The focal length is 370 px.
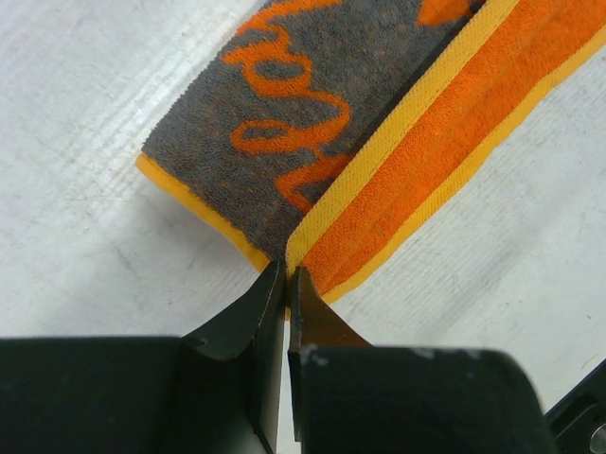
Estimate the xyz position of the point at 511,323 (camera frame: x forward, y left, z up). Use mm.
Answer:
(228, -130, -57)

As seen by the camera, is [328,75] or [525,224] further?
[525,224]

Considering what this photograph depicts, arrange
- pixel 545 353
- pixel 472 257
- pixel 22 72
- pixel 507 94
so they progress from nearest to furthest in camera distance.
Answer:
pixel 22 72, pixel 507 94, pixel 472 257, pixel 545 353

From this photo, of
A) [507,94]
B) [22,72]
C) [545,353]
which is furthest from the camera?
[545,353]

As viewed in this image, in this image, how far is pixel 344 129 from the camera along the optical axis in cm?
16.7

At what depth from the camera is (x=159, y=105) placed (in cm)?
15.4

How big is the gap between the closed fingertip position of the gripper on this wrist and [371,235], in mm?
48

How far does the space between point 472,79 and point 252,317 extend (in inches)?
5.59

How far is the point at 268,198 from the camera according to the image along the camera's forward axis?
0.166 meters

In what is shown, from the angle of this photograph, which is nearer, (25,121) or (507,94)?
(25,121)

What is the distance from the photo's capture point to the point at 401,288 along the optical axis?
0.205 m

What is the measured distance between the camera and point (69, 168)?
0.507 feet

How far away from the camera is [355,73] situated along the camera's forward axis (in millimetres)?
160

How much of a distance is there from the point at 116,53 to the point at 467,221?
184mm

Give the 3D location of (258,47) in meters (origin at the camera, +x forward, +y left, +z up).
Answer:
(0.149, 0.017, 0.074)

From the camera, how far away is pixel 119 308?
17.7cm

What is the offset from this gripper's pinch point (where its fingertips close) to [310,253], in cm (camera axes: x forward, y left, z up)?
(1.0, -0.9, 0.8)

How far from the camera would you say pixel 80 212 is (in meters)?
0.161

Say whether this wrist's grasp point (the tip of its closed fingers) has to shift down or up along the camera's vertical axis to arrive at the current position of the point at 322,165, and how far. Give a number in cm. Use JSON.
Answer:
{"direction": "up", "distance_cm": 4.7}

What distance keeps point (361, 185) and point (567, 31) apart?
4.93 inches

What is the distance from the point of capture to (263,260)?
0.171m

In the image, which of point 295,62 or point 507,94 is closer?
point 295,62

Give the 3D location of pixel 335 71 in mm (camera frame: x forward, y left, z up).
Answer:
(158, -15, 68)

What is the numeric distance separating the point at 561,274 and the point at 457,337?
0.074 m

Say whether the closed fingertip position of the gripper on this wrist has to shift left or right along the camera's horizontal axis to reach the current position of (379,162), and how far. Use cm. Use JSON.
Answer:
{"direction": "right", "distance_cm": 3.8}

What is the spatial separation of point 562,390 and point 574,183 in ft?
0.489
